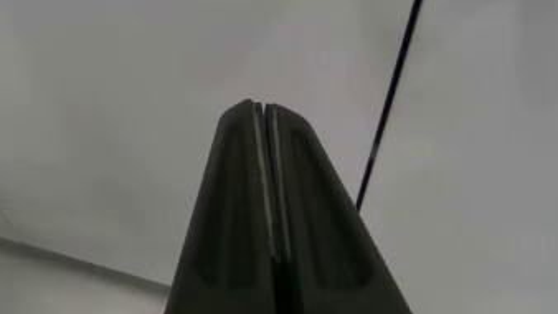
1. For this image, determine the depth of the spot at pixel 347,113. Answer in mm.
365 mm
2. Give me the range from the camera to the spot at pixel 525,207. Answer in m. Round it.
0.40 m
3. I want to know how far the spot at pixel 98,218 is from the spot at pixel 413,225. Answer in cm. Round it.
33 cm
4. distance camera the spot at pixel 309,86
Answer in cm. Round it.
35 cm
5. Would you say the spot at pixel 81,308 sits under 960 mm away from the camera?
Yep
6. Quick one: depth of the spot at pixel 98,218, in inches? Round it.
23 in
